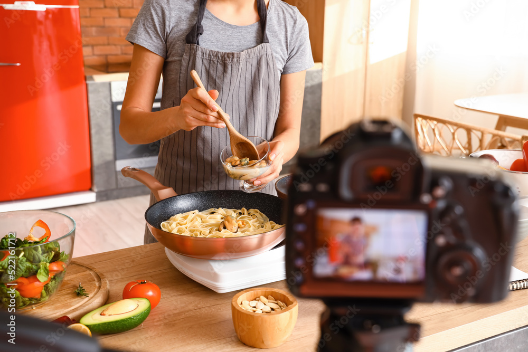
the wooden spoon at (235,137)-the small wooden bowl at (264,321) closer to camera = the small wooden bowl
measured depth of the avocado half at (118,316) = 1.12 m
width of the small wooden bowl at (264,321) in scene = 0.10 m
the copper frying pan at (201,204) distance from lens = 1.49 m
